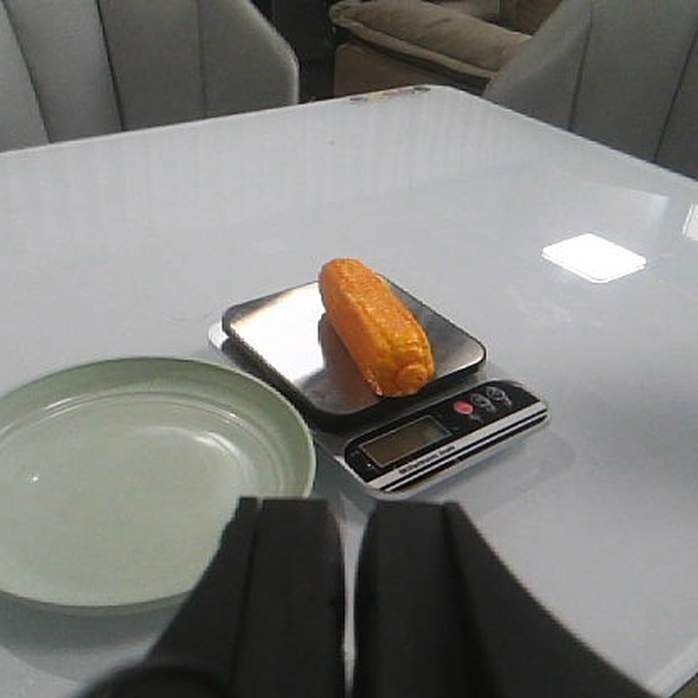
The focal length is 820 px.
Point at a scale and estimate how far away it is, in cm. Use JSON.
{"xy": [396, 444], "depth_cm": 47.8}
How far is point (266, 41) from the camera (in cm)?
120.1
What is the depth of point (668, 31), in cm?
109.2
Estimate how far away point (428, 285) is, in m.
0.693
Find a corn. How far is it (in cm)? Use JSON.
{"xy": [386, 340], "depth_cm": 47.6}
